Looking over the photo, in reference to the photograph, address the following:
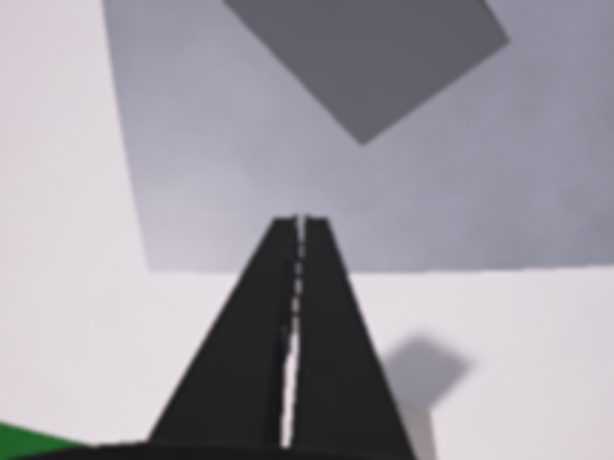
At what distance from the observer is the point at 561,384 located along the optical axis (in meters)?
0.389

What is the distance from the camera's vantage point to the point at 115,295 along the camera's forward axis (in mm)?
347

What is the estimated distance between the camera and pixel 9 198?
0.310 m

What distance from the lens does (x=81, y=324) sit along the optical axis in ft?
1.188

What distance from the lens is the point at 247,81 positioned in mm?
268

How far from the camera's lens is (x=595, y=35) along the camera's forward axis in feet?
0.819

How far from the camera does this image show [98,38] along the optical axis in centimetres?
25.8
